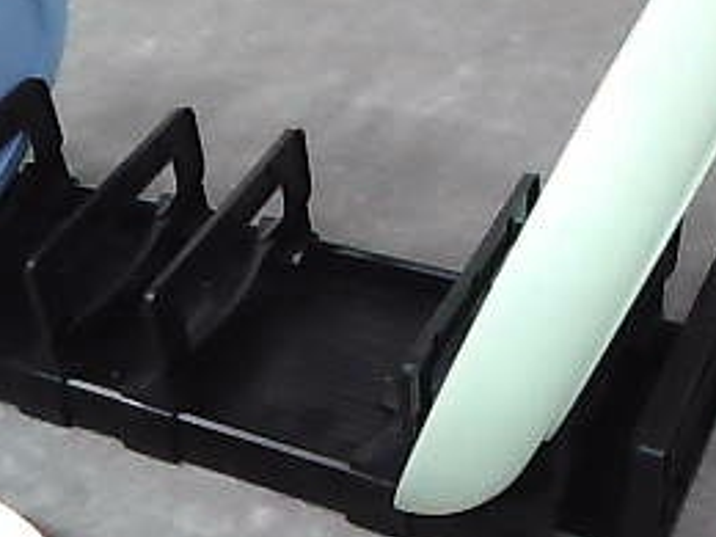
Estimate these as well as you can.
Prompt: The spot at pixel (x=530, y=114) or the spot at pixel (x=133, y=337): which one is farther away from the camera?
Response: The spot at pixel (x=530, y=114)

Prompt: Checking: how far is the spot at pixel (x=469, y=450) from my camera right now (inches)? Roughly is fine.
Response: 12 inches

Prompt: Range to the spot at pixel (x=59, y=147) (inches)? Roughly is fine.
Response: 21 inches

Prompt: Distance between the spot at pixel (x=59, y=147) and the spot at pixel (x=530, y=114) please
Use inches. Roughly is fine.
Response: 8 inches

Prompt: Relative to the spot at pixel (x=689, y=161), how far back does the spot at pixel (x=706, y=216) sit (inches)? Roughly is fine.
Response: 9 inches

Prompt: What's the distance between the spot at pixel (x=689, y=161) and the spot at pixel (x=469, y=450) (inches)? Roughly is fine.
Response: 3 inches

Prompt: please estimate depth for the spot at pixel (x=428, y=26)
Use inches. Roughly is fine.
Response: 26 inches

